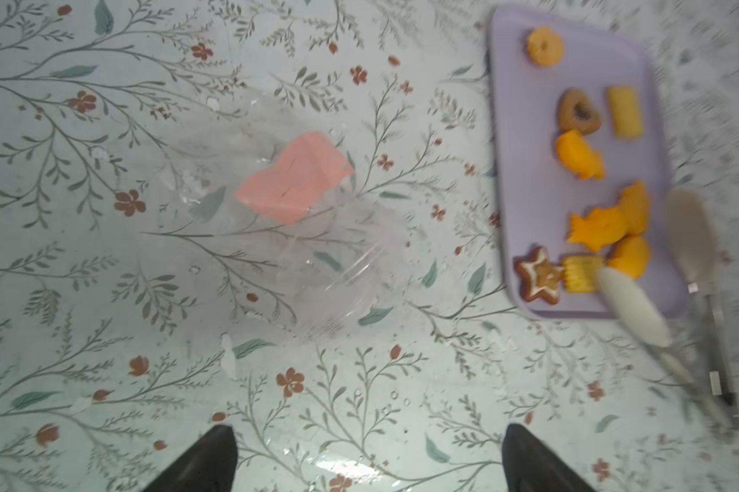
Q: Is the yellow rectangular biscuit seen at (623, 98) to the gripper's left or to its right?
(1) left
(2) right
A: 2
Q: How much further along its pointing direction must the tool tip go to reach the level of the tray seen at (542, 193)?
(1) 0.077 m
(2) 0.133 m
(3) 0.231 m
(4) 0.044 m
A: 3
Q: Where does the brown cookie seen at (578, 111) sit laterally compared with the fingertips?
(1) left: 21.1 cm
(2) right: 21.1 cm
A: 2
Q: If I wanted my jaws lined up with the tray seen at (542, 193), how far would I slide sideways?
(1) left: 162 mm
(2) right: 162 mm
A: 2
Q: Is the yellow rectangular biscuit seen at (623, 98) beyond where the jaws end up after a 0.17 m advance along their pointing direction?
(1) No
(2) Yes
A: 2
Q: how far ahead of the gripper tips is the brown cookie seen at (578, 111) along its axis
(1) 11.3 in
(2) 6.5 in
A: 1
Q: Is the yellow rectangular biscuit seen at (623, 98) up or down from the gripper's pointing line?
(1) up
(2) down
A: 1
